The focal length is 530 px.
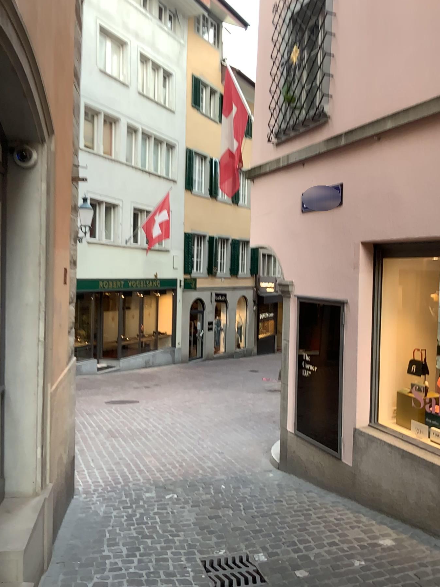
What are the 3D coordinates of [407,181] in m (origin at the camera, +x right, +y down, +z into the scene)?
(1.55, -0.92, 4.33)

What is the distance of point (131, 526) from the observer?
433 centimetres

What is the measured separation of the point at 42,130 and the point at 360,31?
3.23 meters

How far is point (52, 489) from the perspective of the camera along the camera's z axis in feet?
12.0

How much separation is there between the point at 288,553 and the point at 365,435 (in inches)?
54.1

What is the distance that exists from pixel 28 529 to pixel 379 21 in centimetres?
478

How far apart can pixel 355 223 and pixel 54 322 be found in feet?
9.49

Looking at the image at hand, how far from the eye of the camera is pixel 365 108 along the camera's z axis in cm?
479

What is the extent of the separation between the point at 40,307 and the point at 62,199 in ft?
2.48

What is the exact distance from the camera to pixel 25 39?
273cm

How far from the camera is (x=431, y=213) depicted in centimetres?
410

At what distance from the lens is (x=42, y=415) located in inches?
139

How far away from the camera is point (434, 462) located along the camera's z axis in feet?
13.4

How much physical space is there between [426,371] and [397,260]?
99 cm

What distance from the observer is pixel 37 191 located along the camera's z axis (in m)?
3.44

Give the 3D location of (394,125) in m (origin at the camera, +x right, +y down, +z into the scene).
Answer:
(1.46, -1.40, 4.36)

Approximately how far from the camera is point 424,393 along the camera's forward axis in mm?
4505

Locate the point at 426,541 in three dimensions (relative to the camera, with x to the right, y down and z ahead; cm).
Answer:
(156, 186, 395)
